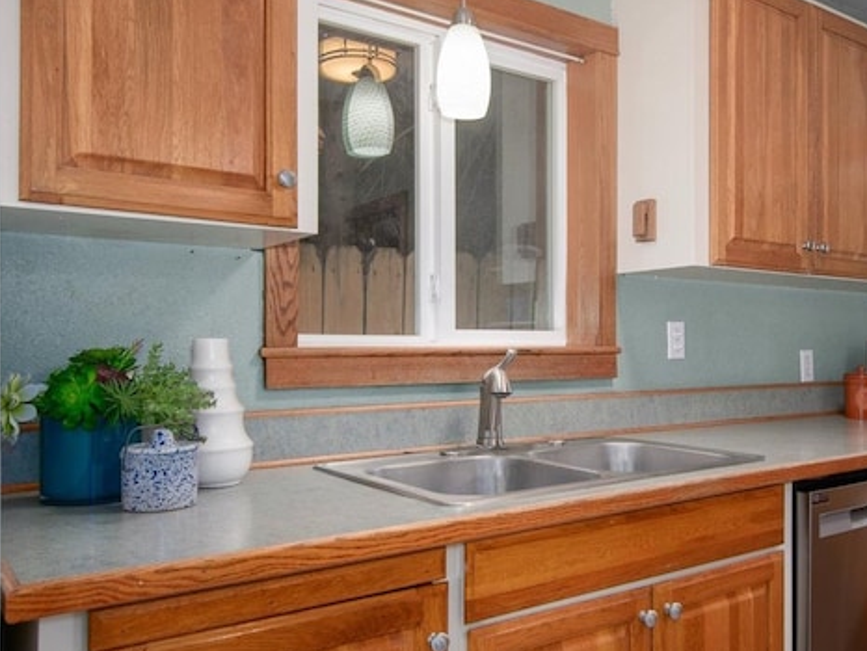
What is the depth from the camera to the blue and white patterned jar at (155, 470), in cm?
143.5
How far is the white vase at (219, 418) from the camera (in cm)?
165.5
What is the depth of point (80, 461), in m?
1.50
